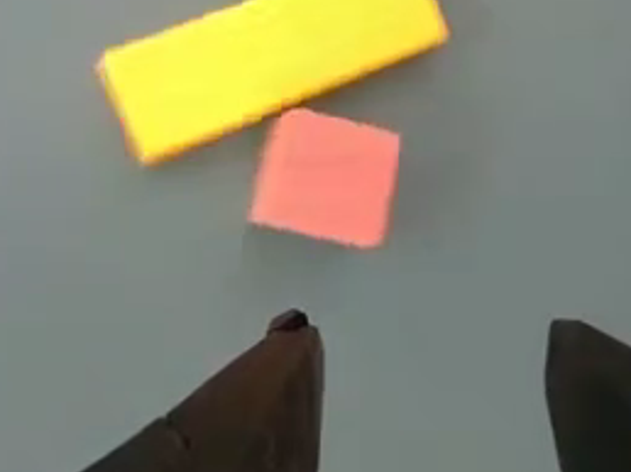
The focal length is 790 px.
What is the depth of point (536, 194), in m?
0.25
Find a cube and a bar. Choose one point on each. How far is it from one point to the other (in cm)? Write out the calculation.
Cube: pixel (326, 174), depth: about 20.0 cm
Bar: pixel (275, 55), depth: about 20.6 cm
Difference across the image: about 3.4 cm
Depth difference = 20.6 - 20.0 = 0.6 cm
Total distance = sqrt(difference across the image^2 + depth difference^2) = sqrt(3.4^2 + 0.6^2) = 3.5 cm
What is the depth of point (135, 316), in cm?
21.1
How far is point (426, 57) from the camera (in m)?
0.24
